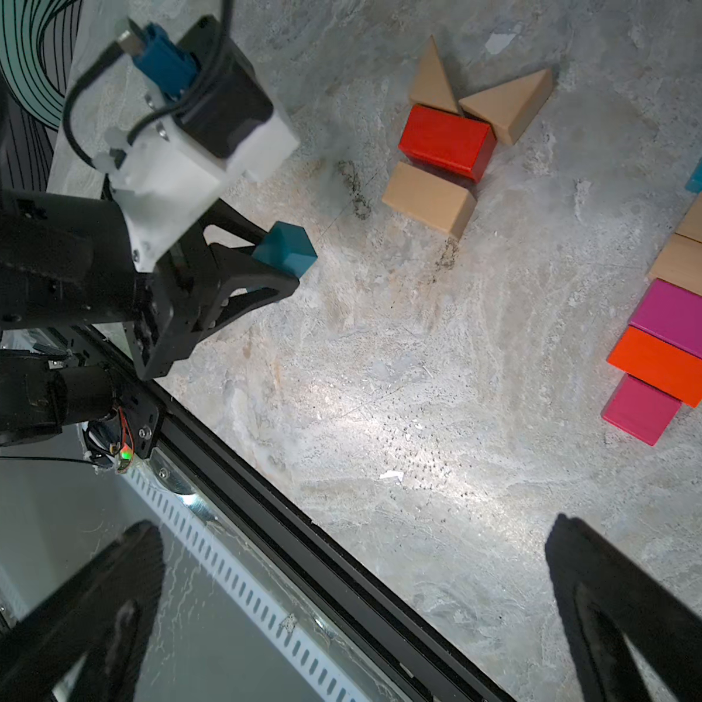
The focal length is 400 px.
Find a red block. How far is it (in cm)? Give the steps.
Position in the image: (446, 141)
Edge pixels: (405, 126), (491, 156)
Span in pixels = √((491 - 405)² + (156 - 126)²) = 91 px
True span ≈ 6.4 cm
Distance from the camera = focal length · true span / span in pixels = 400 · 6.4 / 91 = 28.1 cm
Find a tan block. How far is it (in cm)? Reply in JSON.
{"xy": [427, 198], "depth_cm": 28.1}
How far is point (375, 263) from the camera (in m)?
0.330
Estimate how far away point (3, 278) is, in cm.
17.0
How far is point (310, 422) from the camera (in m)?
0.360
